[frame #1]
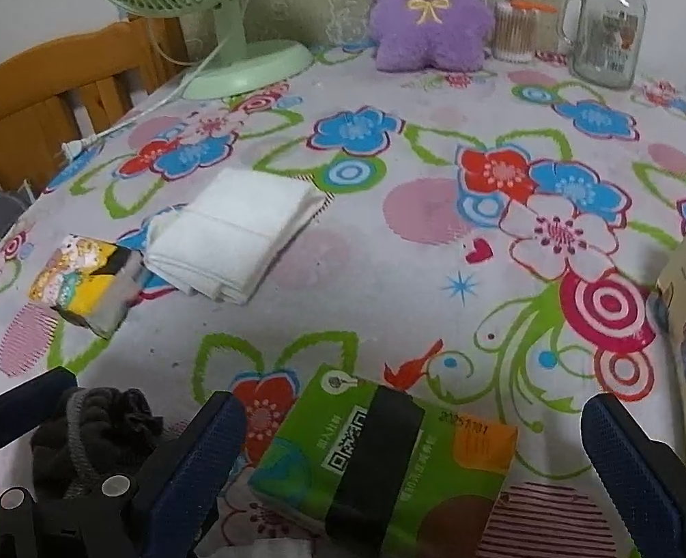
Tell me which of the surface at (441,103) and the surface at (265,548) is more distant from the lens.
surface at (441,103)
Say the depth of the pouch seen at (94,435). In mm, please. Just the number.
125
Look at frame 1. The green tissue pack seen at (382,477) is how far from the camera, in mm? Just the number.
115
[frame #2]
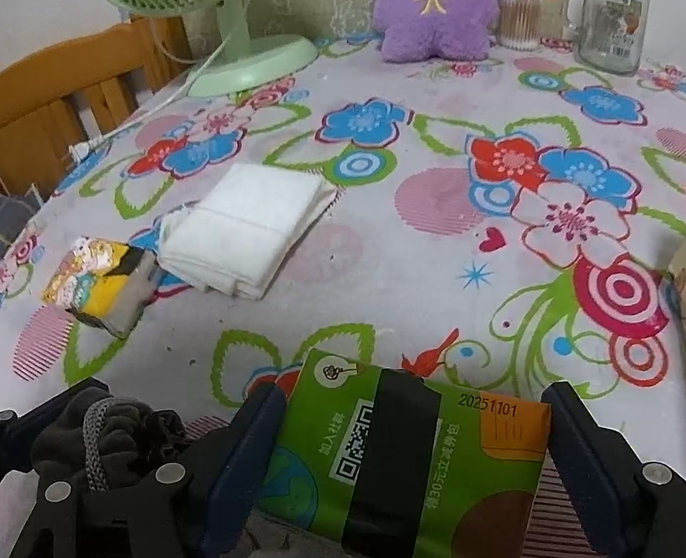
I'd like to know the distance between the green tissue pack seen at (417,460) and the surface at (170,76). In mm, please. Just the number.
663
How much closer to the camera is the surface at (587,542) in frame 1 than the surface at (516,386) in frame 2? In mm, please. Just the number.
47
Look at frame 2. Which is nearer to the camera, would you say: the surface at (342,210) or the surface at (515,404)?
surface at (515,404)
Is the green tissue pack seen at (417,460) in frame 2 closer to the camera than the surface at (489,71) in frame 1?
yes
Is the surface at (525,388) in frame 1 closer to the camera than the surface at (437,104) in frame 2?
yes
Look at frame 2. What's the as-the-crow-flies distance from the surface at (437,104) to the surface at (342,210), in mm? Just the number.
156
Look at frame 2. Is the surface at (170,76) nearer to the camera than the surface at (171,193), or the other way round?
surface at (171,193)
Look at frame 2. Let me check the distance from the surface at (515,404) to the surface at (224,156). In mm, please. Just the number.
295
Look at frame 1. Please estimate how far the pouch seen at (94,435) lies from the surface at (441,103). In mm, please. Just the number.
357
